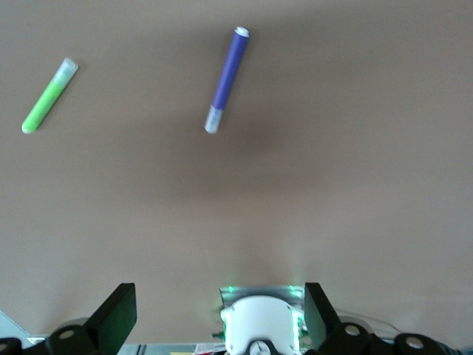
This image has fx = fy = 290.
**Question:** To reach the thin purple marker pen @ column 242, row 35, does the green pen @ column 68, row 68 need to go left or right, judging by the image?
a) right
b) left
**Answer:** a

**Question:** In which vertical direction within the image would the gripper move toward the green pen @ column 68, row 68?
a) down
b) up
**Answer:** b

